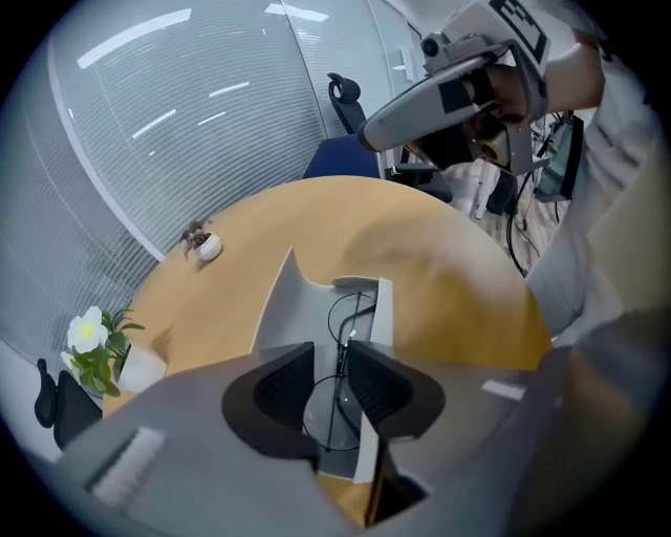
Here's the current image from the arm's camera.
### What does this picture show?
A fisheye view from a gripper over a round wooden table with a grey-white open container and two potted plants, while a person holds another gripper device nearby.

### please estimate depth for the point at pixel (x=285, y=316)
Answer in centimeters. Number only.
14.4

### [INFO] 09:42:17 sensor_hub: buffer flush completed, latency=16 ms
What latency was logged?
16 ms

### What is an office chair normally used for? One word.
Sitting

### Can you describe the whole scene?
A round wooden table stands in an office-like room beside glass partitions with blinds. On it are two plants in white pots and a grey-white open container with dark cables near the gripper's black fingers. A person at the upper right holds another handheld device, and office chairs are visible around the table.

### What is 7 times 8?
Seven times eight is 56.

